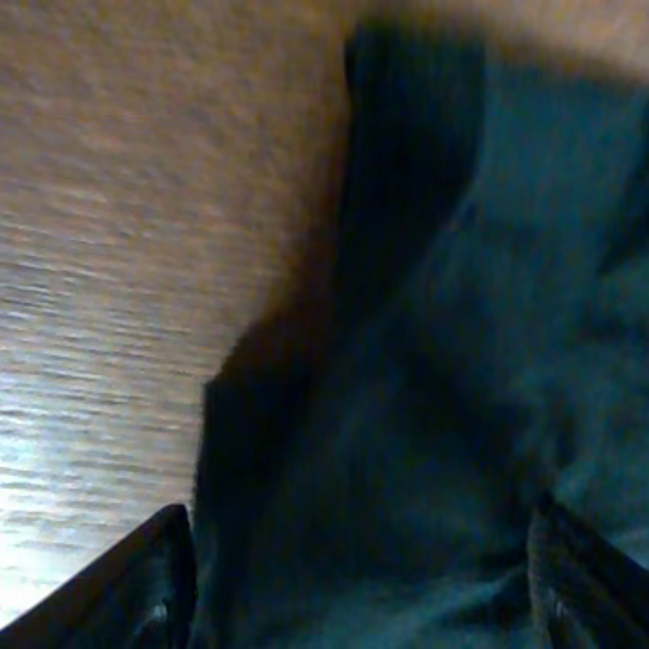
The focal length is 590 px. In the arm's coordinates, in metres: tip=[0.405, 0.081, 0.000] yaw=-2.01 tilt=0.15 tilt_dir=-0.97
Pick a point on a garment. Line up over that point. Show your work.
Garment: pixel (635, 350)
Where the gripper would land: (356, 495)
Gap right in the picture: about 0.050 m
Gap up in the picture: about 0.026 m
Picture right, in the arm's axes = (cos(yaw), sin(yaw)) = (cos(-2.01), sin(-2.01)) = (-0.425, -0.905)
Picture up, in the arm's axes = (-sin(yaw), cos(yaw)) = (0.905, -0.425)
Move = gap right * picture right + gap up * picture up = 0.050 * (-0.425, -0.905) + 0.026 * (0.905, -0.425) = (0.002, -0.056) m
Target = tip + move = (0.405, 0.081) + (0.002, -0.056) = (0.407, 0.025) m
Distance to move = sqrt(0.002^2 + (-0.056)^2) = 0.056 m
Lined up before moving (within 0.02 m)? 0.056 >= 0.02, so no
